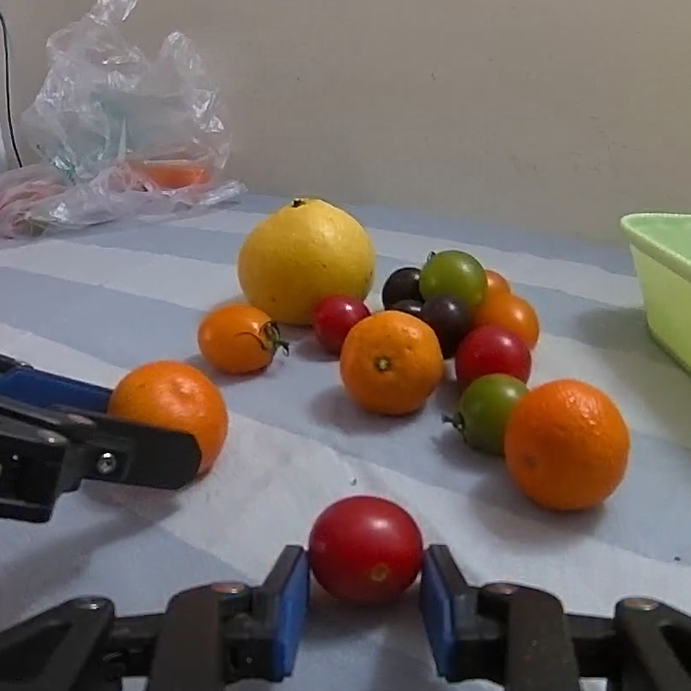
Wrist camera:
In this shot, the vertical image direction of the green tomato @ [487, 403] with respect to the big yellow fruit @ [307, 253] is down.
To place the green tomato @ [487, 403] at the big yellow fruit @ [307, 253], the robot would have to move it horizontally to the left in the image.
